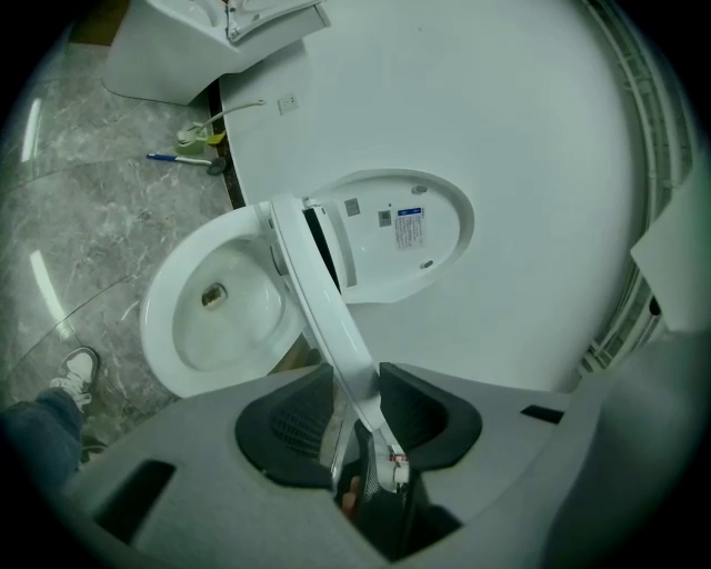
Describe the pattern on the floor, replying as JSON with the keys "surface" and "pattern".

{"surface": "floor", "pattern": "marble-like veining"}

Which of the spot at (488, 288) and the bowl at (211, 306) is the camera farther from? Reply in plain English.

The spot at (488, 288), I'd say.

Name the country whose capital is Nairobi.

Nairobi is the capital of Kenya.

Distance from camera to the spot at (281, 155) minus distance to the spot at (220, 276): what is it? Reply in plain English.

4 inches more distance.

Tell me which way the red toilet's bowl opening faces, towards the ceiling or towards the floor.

The toilet is white rather than red, and its bowl opening faces the ceiling.

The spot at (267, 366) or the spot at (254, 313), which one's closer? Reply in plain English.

That's the spot at (267, 366).

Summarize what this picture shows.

A wide-angle view from above a gripper shows a white toilet with its lid raised against a pale wall, with cleaning tools on the floor and a person's shoe at the left.

